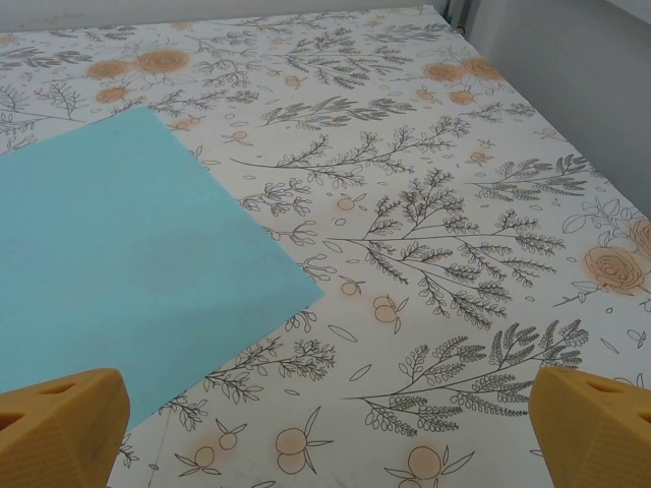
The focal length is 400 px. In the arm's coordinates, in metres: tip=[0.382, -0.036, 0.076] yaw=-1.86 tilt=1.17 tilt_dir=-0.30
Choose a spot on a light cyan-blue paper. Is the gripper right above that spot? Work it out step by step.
Light cyan-blue paper: pixel (138, 271)
Spot straight below the gripper: (325, 456)
Offset right in the image ≈ -0.088 m
Offset up in the image ≈ 0.077 m
Image right, in the arm's axes = (cos(yaw), sin(yaw)) = (cos(-1.86), sin(-1.86)) = (-0.285, -0.958)
Image up, in the arm's axes = (-sin(yaw), cos(yaw)) = (0.958, -0.285)
Move = offset right × image right + offset up × image up = -0.088 × (-0.285, -0.958) + 0.077 × (0.958, -0.285) = (0.099, 0.062) m
New position = tip + move = (0.382, -0.036) + (0.099, 0.062) = (0.481, 0.026) m
Distance to move = √(0.099² + 0.062²) = 0.117 m
Lined up (within 0.02 m)? 0.117 ≥ 0.02, so no
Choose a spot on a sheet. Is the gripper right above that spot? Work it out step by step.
Sheet: pixel (449, 221)
Spot straight below the gripper: (325, 456)
Offset right in the image ≈ 0.067 m
Offset up in the image ≈ 0.115 m
Image right, in the arm's axes = (cos(yaw), sin(yaw)) = (cos(-1.86), sin(-1.86)) = (-0.285, -0.958)
Image up, in the arm's axes = (-sin(yaw), cos(yaw)) = (0.958, -0.285)
Move = offset right × image right + offset up × image up = 0.067 × (-0.285, -0.958) + 0.115 × (0.958, -0.285) = (0.091, -0.097) m
New position = tip + move = (0.382, -0.036) + (0.091, -0.097) = (0.473, -0.133) m
Distance to move = √(0.091² + (-0.097)²) = 0.133 m
Lined up (within 0.02 m)? 0.133 ≥ 0.02, so no
